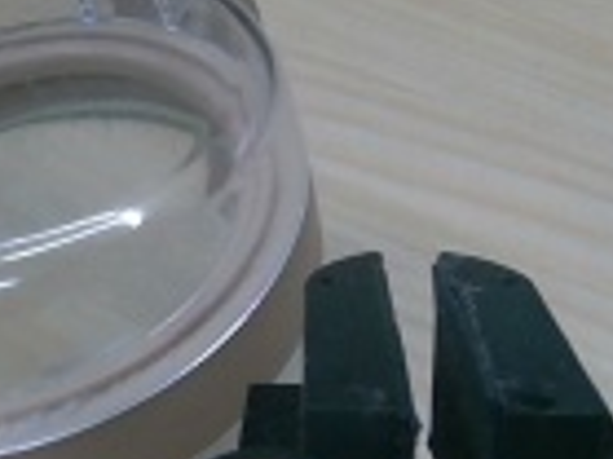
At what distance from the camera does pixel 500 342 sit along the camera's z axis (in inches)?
3.28

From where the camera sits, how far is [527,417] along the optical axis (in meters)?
0.072

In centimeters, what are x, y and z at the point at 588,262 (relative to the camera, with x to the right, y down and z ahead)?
(6.8, 0.8, 22.9)

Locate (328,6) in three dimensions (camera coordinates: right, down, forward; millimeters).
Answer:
(7, -72, 314)

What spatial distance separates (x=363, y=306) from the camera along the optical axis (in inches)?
3.60

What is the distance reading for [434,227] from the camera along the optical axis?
0.243 metres

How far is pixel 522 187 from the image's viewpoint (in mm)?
249

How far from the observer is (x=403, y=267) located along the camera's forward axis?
23.5 cm

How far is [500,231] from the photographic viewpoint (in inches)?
9.42

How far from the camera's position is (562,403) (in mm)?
73

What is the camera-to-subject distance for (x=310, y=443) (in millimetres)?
75

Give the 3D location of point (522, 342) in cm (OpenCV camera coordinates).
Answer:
(1.9, 1.0, 8.3)
